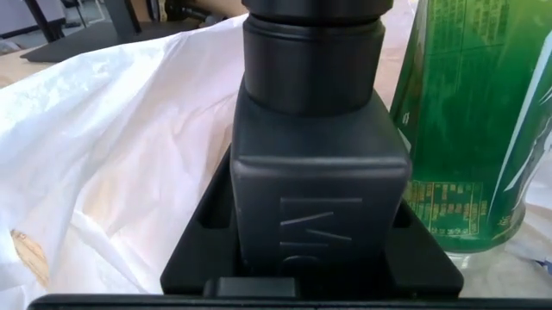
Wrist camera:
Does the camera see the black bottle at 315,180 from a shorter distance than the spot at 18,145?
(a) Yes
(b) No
a
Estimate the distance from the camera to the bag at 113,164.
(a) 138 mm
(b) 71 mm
a
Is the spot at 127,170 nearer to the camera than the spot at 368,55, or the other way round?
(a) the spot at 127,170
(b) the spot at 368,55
b
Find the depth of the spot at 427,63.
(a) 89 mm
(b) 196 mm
a
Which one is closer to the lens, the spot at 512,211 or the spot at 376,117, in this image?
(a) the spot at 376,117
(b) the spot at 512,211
a
